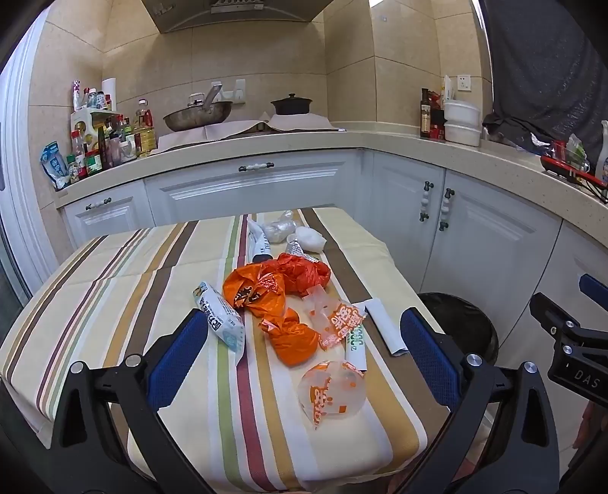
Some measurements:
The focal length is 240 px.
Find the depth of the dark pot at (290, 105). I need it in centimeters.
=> 90.5
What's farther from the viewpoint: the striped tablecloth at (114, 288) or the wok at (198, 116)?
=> wok
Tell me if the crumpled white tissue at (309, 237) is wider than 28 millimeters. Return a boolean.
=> True
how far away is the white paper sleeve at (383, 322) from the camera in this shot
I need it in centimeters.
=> 23.5
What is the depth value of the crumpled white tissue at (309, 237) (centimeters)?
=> 37.3
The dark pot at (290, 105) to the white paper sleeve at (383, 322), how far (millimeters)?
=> 985
